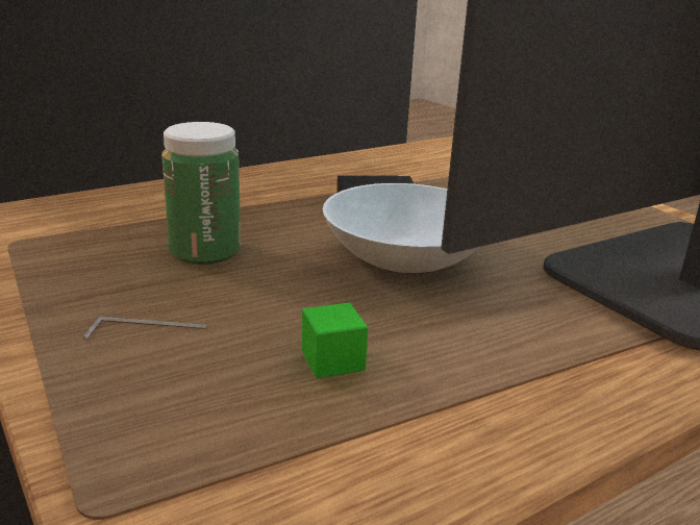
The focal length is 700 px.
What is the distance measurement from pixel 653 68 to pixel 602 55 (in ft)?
0.182

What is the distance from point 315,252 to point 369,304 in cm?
10.8

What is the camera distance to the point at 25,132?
2.845 feet

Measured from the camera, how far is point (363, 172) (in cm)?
88.0

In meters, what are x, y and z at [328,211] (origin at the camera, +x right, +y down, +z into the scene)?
(-0.019, -0.046, 0.636)

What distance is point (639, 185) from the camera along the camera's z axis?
1.732 ft

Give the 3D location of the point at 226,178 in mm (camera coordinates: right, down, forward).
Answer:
(-104, -70, 589)

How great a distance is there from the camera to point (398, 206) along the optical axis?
698mm

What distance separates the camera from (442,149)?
988 mm

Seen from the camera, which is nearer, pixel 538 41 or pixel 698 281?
pixel 538 41

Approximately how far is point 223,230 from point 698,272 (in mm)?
401

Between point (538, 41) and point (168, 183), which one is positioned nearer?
point (538, 41)

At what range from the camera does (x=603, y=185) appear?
1.659 feet

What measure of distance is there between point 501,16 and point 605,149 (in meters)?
0.145

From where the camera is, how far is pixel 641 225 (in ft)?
2.452

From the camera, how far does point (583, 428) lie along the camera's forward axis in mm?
436

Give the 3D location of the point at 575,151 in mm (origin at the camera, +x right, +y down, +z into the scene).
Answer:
(151, -74, 475)

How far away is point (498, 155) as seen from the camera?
0.438m

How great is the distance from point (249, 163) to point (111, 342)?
599 millimetres

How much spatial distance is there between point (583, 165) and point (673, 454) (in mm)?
196
